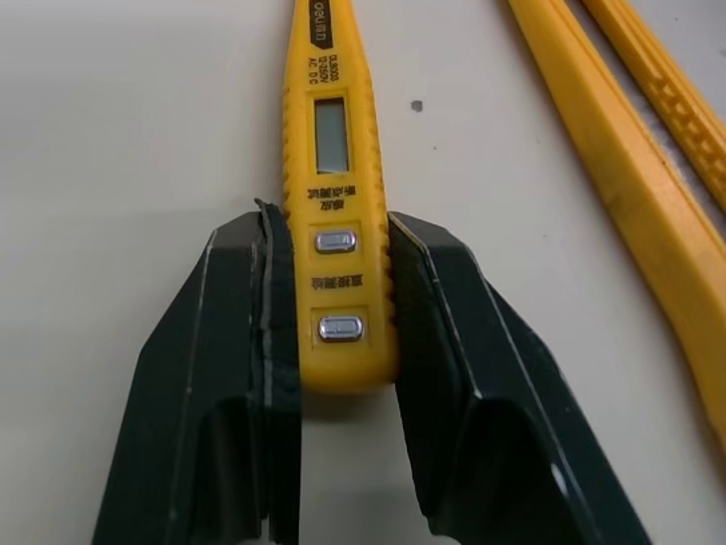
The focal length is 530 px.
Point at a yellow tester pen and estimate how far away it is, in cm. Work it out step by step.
Location: (332, 160)
Edge pixels: (282, 154), (378, 145)
Apparent span = √((378 - 282)² + (154 - 145)²) = 96 px
True span ≈ 1.9 cm
Distance from the camera = focal length · true span / apparent span = 530 · 1.9 / 96 = 10.5 cm
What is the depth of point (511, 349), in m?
0.062
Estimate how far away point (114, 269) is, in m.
0.102
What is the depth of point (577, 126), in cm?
12.3
